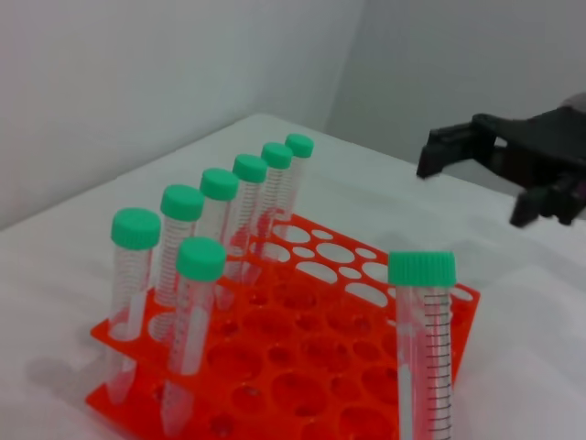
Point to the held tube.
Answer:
[423, 368]

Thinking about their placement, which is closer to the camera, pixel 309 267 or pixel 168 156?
pixel 309 267

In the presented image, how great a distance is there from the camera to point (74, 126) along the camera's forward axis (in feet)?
1.58

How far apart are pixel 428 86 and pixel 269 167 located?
0.75 meters

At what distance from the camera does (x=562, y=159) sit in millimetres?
341

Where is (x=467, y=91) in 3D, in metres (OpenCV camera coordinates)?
(0.325, -0.237, 1.012)

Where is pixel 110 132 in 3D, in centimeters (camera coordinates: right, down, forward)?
(-16.6, -8.5, 52.8)

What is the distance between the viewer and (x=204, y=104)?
66.4cm

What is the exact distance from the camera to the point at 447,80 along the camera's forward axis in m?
1.02

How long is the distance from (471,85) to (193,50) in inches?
23.46

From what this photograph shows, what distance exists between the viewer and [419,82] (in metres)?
1.04

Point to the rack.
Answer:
(276, 395)

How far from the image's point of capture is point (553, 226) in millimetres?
699

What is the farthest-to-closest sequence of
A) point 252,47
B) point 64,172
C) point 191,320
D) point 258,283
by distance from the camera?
1. point 252,47
2. point 64,172
3. point 258,283
4. point 191,320

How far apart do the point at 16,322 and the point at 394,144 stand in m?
0.88

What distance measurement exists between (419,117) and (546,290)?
57.8 centimetres

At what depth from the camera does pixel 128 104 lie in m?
0.54

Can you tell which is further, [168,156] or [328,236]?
[168,156]

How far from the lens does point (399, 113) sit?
1.07 metres
